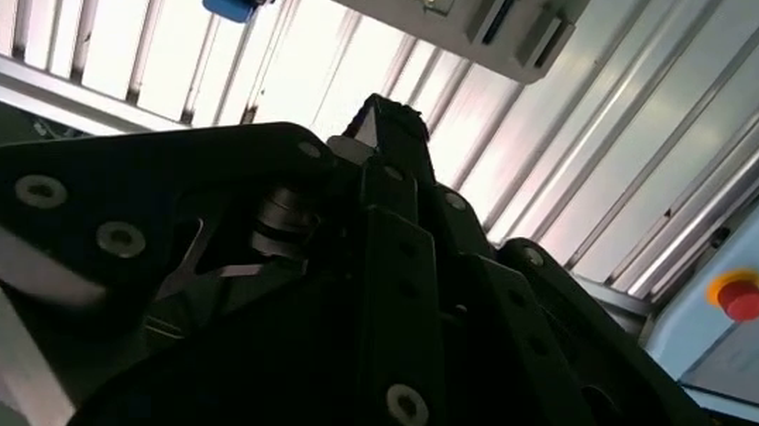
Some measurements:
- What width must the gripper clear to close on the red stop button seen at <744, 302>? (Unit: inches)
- Roughly 1.1 in.
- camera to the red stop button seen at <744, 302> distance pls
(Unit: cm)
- Estimated at 39.1 cm.
